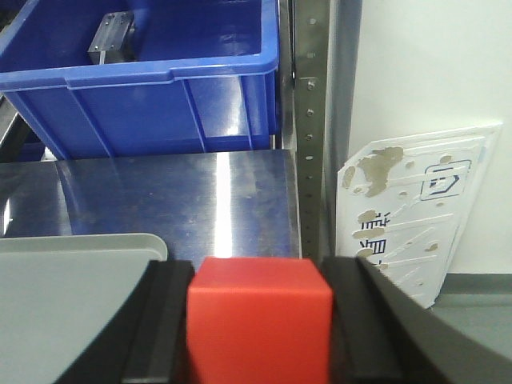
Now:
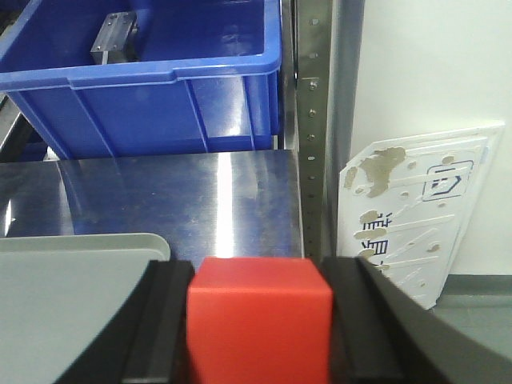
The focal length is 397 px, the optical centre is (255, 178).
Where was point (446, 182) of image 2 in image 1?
[444, 182]
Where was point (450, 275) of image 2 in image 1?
[448, 274]
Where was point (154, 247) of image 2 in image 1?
[151, 247]
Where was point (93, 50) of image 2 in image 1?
[90, 50]
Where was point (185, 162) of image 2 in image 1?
[183, 162]
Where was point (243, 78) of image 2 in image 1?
[241, 77]
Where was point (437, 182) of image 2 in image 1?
[435, 181]
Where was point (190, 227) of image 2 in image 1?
[187, 227]
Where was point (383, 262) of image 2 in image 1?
[382, 262]
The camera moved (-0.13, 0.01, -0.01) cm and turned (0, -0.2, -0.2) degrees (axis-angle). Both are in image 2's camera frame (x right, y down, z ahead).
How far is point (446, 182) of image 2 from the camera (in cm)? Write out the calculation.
Match in image 1: (444, 182)
Lens distortion: small
Corrected for the turn = (444, 182) rotated by (0, 0.2, 0.2) degrees = (446, 183)
Shift in y = 183 - 182 = 1 px, too small to triangulate
Depth by eye ≈ 85.8 cm
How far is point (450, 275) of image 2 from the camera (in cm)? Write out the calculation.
Match in image 1: (448, 274)
Lens distortion: small
Corrected for the turn = (448, 274) rotated by (0, 0.2, 0.2) degrees = (449, 275)
Shift in x = 449 - 450 = -1 px, too small to triangulate
Depth by eye ≈ 112.6 cm
